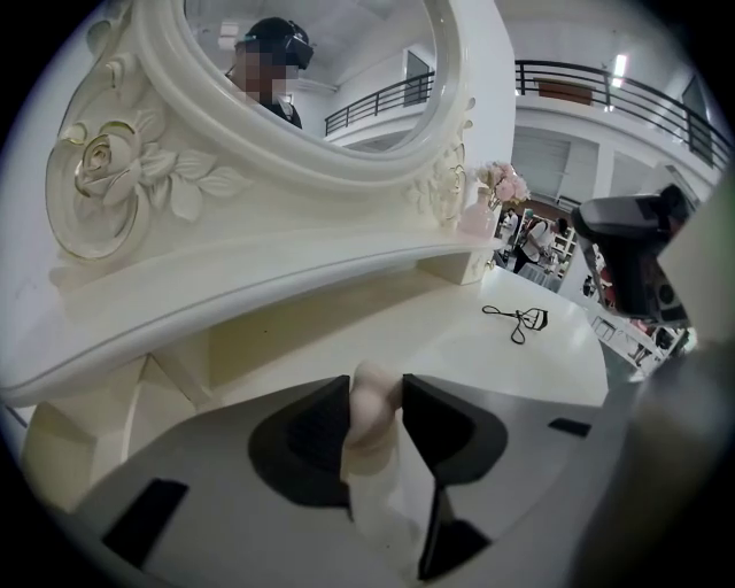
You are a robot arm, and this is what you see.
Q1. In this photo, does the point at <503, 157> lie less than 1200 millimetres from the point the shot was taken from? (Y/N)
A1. Y

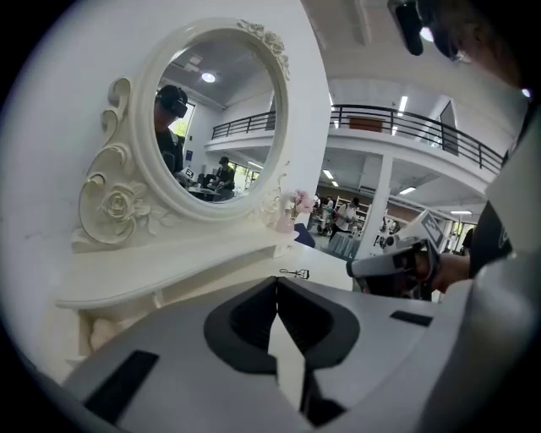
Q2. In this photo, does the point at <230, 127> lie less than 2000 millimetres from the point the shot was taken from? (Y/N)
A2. N

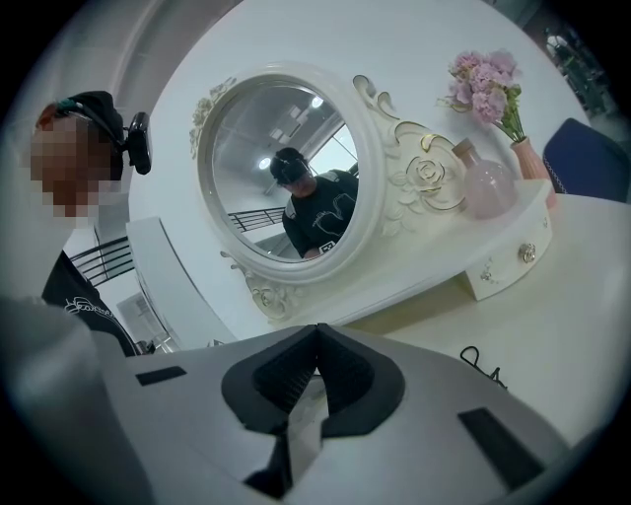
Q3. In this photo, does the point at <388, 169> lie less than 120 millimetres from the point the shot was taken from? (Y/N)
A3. N

